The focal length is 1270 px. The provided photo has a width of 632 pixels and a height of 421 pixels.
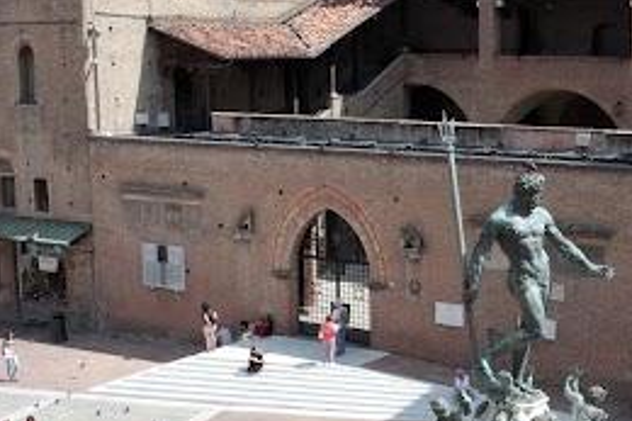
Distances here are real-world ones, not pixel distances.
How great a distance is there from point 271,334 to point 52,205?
26.2 ft

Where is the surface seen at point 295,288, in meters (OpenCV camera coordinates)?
(-0.48, 1.86, 30.60)

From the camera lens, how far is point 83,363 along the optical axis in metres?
30.8

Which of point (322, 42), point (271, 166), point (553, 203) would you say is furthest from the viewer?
point (322, 42)

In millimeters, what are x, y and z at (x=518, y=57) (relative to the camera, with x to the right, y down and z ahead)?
(5931, -4484, 37224)

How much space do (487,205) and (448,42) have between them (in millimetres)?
15820

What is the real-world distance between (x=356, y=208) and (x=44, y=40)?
1066cm

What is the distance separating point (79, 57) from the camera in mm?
33983

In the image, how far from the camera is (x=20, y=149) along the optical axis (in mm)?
35911

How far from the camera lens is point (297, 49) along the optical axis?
120 feet

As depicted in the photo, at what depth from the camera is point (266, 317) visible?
3106 cm

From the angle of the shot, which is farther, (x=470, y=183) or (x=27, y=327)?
(x=27, y=327)

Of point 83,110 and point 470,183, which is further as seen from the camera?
point 83,110

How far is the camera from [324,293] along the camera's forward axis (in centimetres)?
3246

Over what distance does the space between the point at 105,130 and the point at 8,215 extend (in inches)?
166

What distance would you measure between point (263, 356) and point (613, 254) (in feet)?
27.7

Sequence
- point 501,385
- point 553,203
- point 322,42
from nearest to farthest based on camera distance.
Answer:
point 501,385 → point 553,203 → point 322,42

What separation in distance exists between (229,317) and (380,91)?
10.7m

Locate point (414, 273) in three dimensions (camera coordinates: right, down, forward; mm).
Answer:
(2177, 1396, 28185)

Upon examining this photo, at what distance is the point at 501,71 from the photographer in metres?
37.3

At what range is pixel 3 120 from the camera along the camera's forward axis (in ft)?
119

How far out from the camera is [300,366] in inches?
1119

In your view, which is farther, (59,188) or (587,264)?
(59,188)
